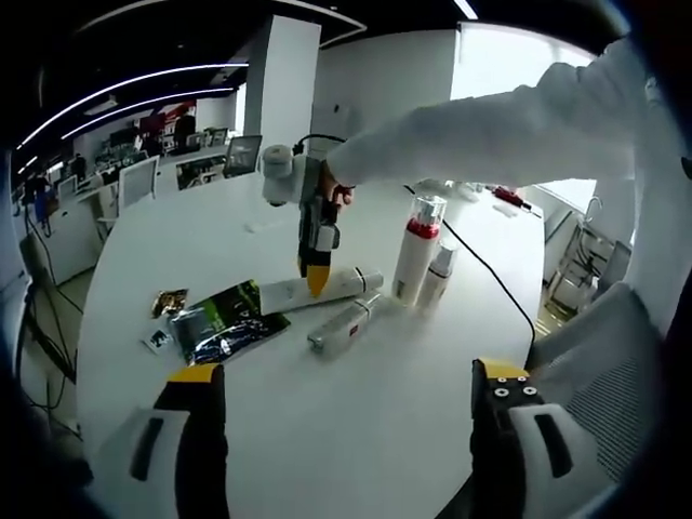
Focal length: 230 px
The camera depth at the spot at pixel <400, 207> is 28.4 inches.
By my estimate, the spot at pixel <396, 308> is 13.2 inches from the camera.
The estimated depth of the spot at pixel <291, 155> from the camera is 9.9 inches.
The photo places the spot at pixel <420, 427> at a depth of 7.2 inches.
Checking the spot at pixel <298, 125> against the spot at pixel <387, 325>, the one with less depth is the spot at pixel <387, 325>.
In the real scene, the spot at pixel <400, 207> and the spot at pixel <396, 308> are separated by 18.4 inches, point to point.
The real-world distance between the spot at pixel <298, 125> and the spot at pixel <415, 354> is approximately 122.9 inches.
